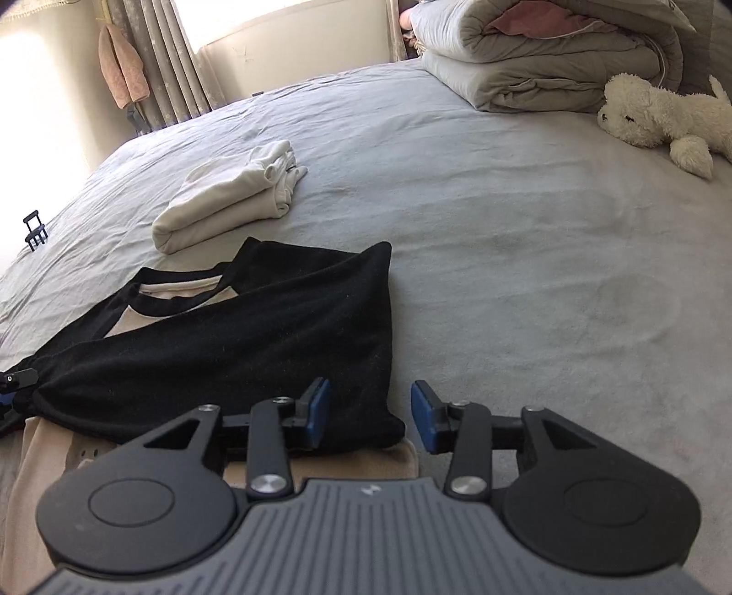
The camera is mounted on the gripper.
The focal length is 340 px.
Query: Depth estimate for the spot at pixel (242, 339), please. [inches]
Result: 8.8 in
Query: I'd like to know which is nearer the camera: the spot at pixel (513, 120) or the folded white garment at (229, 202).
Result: The folded white garment at (229, 202)
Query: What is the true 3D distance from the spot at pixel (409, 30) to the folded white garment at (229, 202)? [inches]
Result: 78.5 in
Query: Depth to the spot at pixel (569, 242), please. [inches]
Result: 9.5 in
